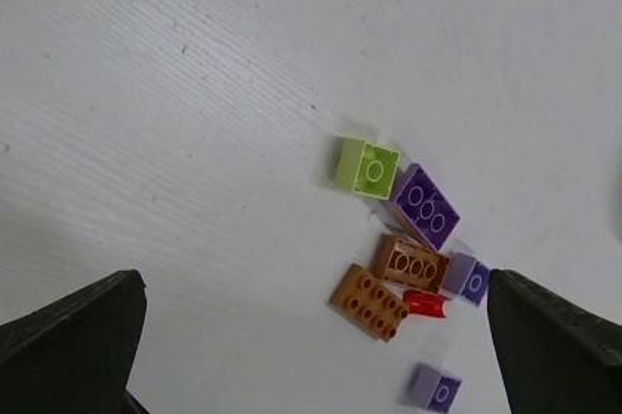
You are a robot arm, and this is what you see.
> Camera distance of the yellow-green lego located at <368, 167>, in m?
0.350 m
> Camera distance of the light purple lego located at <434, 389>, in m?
0.444 m
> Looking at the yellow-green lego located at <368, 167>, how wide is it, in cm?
3.7 cm
